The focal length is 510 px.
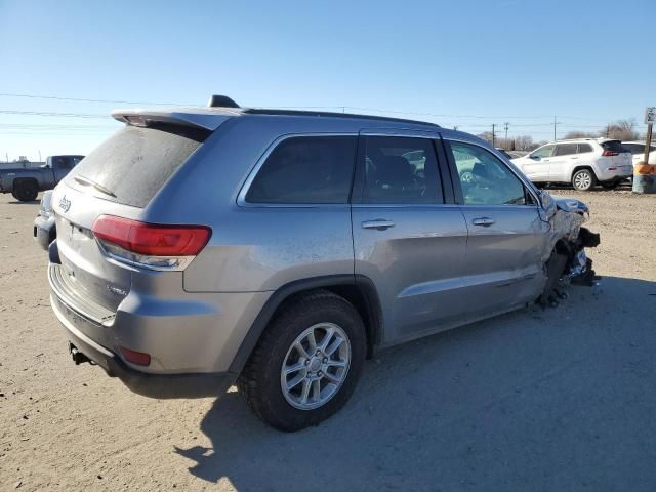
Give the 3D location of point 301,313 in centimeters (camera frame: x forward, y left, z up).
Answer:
(289, 15, -38)

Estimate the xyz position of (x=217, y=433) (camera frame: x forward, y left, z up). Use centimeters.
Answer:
(303, 66, -112)

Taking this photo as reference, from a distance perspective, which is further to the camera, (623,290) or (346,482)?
(623,290)

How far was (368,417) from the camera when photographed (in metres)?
3.19

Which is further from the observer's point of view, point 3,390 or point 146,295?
point 3,390

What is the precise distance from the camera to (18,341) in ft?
14.2

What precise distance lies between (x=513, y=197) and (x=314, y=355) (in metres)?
2.40

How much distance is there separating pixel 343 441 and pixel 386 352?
1.33 meters

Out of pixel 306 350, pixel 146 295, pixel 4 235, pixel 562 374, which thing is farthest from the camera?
pixel 4 235

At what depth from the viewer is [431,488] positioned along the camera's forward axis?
2.55 metres

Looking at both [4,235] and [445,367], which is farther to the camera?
[4,235]

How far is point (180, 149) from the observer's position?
275cm

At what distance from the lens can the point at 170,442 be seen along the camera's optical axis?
2936mm

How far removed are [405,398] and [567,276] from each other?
2.86 meters

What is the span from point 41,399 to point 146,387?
1.30 m

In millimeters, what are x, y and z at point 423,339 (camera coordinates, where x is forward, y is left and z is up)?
(4426, -835, -817)

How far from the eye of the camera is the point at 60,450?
111 inches

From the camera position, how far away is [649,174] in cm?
1548

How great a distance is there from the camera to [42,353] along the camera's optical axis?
4102 millimetres

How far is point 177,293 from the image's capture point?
248cm

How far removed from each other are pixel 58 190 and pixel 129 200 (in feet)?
3.58

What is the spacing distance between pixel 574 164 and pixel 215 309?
16731mm

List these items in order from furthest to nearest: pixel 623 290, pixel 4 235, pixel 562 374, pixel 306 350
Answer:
1. pixel 4 235
2. pixel 623 290
3. pixel 562 374
4. pixel 306 350
